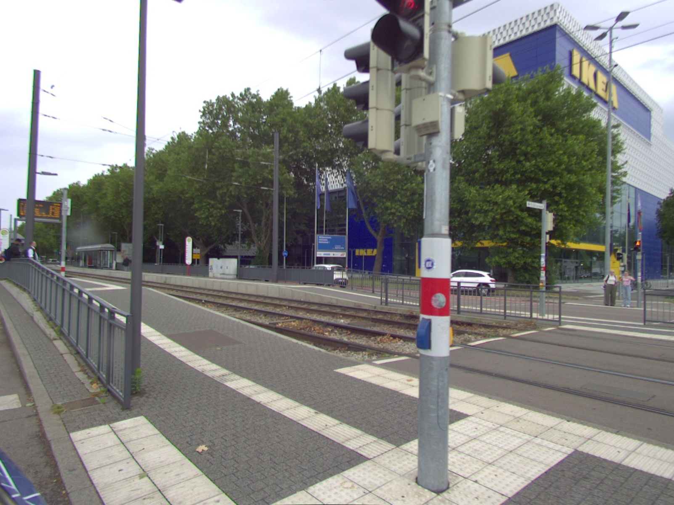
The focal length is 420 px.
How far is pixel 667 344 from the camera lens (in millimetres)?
8164

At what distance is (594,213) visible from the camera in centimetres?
2972

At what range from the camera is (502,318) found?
1216 cm

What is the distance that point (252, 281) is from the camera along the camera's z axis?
1067 inches

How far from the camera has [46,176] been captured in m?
17.1

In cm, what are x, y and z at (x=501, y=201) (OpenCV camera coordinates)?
(1130, -343, 2913)

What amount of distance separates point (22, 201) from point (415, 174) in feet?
123

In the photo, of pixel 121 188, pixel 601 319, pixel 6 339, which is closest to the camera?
pixel 6 339

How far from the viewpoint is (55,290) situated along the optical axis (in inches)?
300

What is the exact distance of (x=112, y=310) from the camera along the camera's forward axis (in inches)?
380

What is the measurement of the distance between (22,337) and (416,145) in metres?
7.92

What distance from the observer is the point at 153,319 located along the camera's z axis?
28.7 feet

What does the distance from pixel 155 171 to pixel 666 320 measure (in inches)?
2558

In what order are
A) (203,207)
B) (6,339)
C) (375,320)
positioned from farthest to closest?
(203,207) > (375,320) > (6,339)

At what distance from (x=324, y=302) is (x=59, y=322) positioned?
1047 centimetres

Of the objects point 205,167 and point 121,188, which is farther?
point 121,188

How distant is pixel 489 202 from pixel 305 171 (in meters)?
21.5

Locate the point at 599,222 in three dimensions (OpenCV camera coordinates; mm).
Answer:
(19444, -2151, 31411)

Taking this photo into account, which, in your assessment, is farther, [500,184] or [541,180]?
[500,184]

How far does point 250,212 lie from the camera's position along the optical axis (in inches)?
2359

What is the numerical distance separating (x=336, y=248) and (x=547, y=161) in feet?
65.8

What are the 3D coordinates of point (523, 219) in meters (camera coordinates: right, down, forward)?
(12.91, -2.27, 29.34)

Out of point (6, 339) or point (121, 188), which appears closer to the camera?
point (6, 339)
